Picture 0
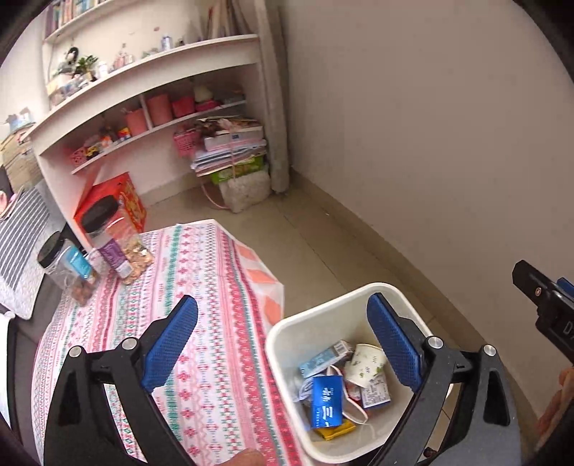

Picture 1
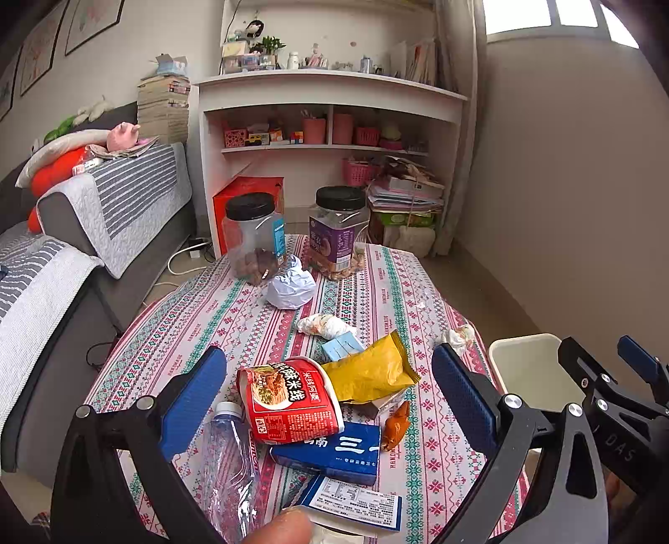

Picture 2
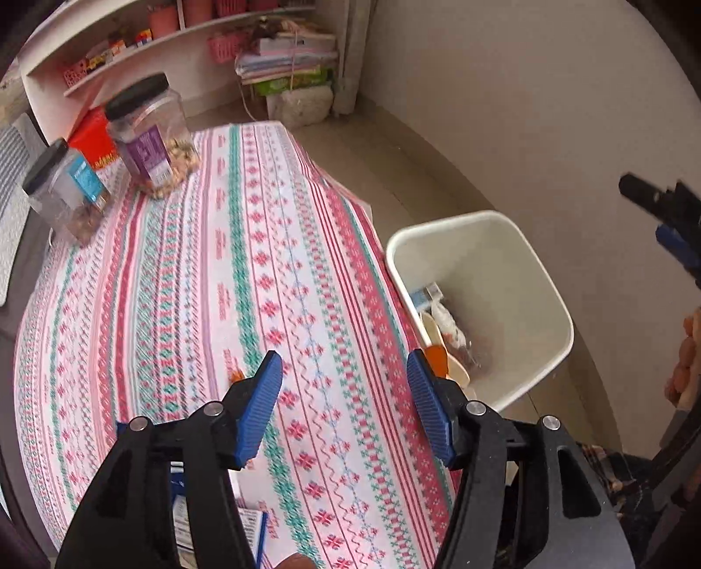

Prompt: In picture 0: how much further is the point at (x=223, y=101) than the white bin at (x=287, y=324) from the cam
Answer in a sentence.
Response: Depth difference is 0.582 m.

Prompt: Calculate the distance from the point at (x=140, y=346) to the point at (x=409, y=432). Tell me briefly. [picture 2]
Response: About 0.280 m apart.

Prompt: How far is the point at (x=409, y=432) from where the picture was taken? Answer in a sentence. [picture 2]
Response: Its depth is about 0.208 m.

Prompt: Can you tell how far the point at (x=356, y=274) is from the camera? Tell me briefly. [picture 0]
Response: Somewhere near 0.662 m.

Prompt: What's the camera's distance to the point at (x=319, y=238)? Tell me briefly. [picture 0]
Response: Looks like 0.804 m.

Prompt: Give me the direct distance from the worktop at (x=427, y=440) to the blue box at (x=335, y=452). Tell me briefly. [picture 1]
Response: About 0.122 m, straight-line.

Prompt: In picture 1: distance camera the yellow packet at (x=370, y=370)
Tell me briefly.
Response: Maybe 0.278 m.

